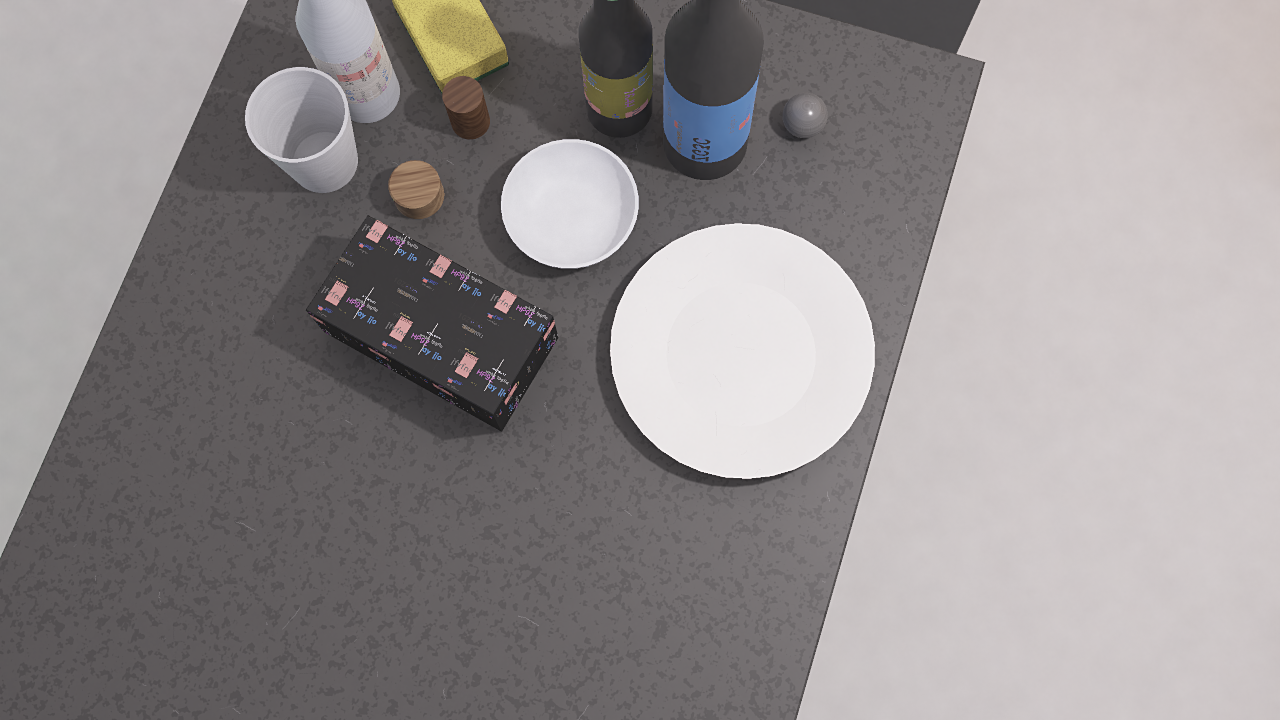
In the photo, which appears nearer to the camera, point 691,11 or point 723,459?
point 691,11

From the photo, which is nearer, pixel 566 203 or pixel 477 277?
pixel 477 277

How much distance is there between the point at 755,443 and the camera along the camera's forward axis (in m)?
1.144

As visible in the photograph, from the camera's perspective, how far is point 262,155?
1.226m

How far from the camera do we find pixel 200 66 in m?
1.988

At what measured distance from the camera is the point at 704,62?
102.0 centimetres

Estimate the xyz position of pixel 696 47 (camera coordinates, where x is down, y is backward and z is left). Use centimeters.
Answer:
(-23.1, -101.3, -4.2)

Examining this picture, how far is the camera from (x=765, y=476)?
1124 millimetres

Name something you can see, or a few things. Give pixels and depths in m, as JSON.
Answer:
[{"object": "cup", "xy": [304, 127], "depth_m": 1.212}, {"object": "plate", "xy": [742, 351], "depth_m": 1.171}]

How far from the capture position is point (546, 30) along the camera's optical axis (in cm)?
125.5

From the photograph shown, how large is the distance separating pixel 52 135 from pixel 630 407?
1226 millimetres

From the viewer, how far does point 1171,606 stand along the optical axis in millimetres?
1776

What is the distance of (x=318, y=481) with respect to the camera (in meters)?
1.149

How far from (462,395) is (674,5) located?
42.8 cm

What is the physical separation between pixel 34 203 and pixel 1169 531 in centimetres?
162.4

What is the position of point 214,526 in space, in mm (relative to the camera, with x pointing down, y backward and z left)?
(139, -1140, 355)

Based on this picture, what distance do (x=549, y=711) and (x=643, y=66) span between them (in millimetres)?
528

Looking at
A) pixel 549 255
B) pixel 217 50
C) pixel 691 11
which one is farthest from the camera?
pixel 217 50
